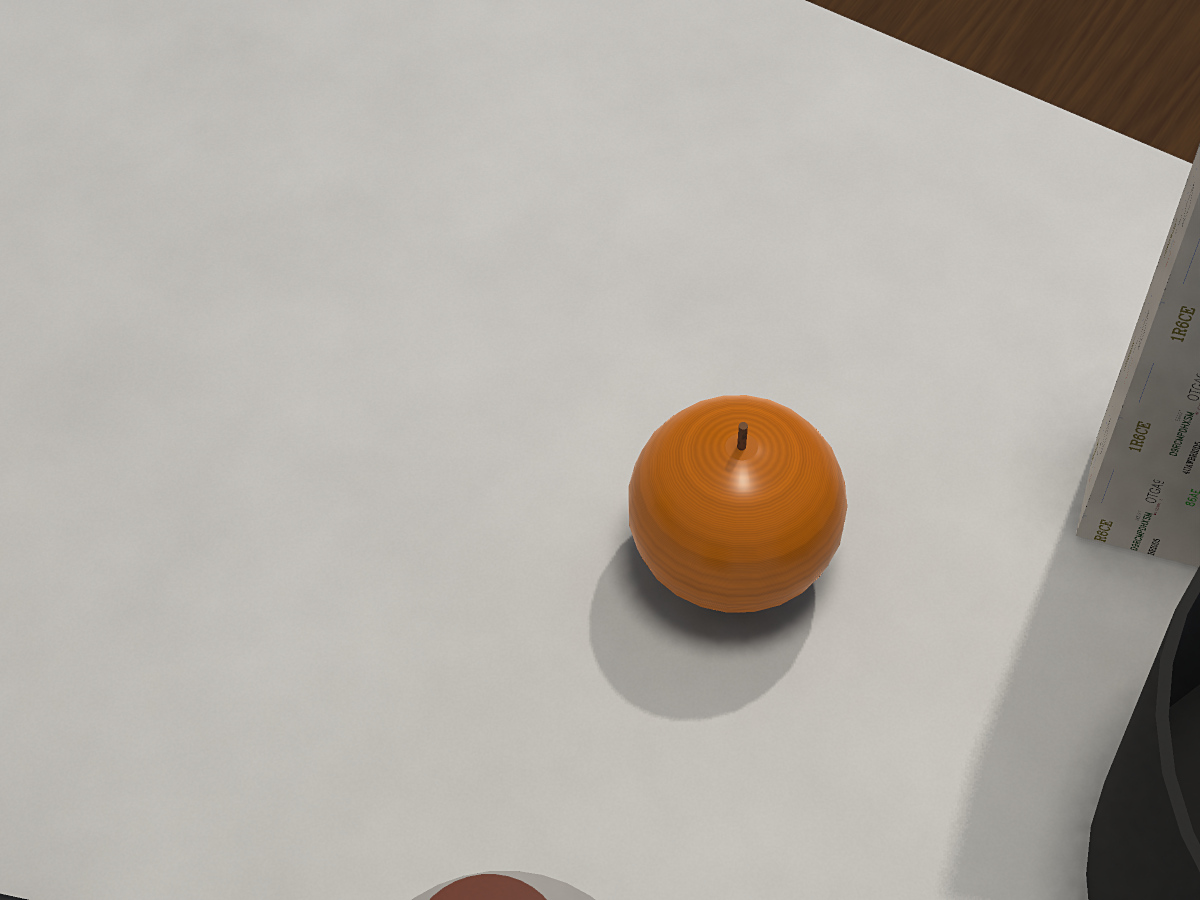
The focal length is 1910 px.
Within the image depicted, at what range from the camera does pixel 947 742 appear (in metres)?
0.541

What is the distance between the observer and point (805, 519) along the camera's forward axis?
0.527 m

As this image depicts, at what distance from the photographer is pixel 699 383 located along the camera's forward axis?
61.4 cm

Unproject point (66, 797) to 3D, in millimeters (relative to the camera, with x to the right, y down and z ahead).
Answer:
(-150, 98, 536)

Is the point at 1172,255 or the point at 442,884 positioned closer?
the point at 442,884

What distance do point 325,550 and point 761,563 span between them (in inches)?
5.48

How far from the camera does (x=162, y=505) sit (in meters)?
0.591

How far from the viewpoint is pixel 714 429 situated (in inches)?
21.03

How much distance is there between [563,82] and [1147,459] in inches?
10.44

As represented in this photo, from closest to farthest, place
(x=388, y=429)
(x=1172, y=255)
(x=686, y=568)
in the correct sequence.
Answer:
(x=1172, y=255) < (x=686, y=568) < (x=388, y=429)

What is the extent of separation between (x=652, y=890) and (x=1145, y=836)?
0.136 meters

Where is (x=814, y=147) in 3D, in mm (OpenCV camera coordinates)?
(76, -107, 672)

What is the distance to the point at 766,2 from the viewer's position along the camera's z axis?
715 millimetres

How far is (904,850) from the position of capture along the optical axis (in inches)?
20.60

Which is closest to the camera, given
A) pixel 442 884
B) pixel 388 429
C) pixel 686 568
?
pixel 442 884

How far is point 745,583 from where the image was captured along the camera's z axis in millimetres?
530

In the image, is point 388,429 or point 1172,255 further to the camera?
point 388,429

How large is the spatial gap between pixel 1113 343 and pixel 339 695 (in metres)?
0.274

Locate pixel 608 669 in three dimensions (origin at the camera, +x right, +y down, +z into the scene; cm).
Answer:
(0.2, 6.4, 55.6)

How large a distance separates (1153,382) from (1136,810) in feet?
0.392

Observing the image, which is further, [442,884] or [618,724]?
[618,724]

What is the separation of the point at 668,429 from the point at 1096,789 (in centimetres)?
15.6

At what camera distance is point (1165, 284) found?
0.483 m
